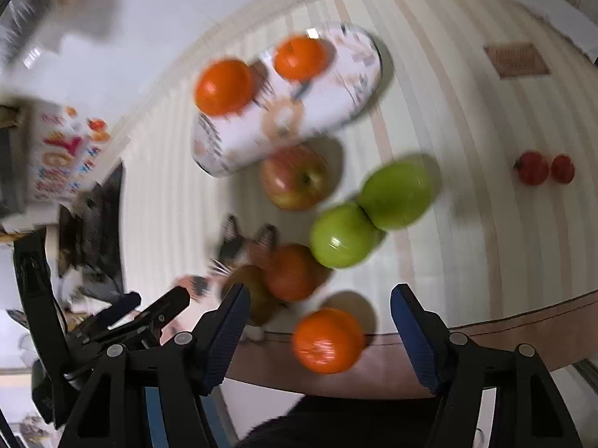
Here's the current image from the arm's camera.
Measured along the camera's axes, the move that sends the red apple at (295, 179) to where the reddish fruit at (291, 271) is comes to 0.4 centimetres to the left, 7.8 centimetres down and 0.6 centimetres forward.
Vertical direction in the photo, the red apple to the small orange at (328, 339): down.
The reddish fruit at (291, 271) is offset from the patterned oval plate at (346, 78), in the camera's directions, by 5.4 centimetres to the left, 20.0 centimetres down and 3.1 centimetres back.
